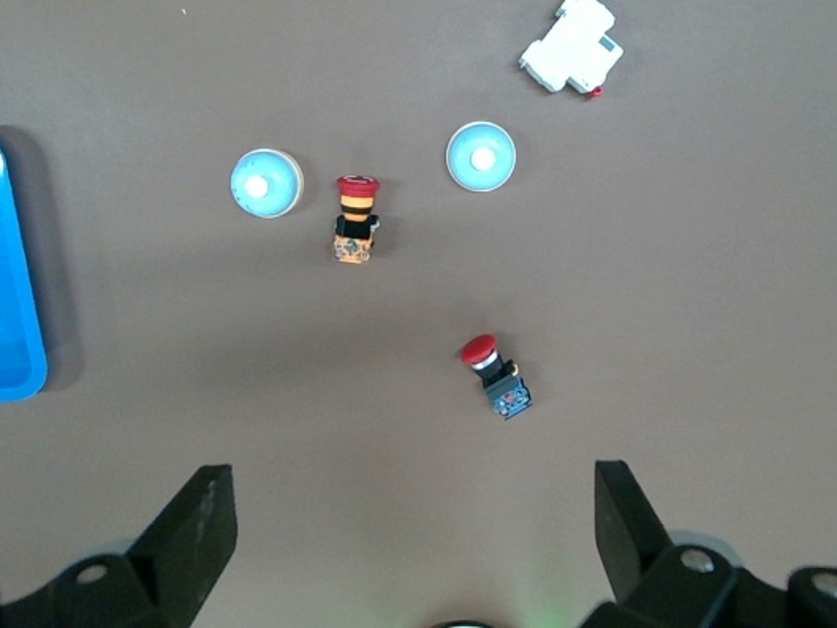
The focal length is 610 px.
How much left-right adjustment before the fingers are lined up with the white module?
Roughly 11.7 centimeters to the right for the white module.
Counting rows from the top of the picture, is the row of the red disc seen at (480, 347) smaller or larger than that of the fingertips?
The row number is smaller for the red disc seen at (480, 347).
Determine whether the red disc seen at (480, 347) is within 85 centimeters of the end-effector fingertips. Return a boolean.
True
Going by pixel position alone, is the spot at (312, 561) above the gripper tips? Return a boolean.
False.
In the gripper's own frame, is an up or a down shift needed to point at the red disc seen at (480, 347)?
To aim directly at the red disc seen at (480, 347), the end effector must shift, in its own frame, down.
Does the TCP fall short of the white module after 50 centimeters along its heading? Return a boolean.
False
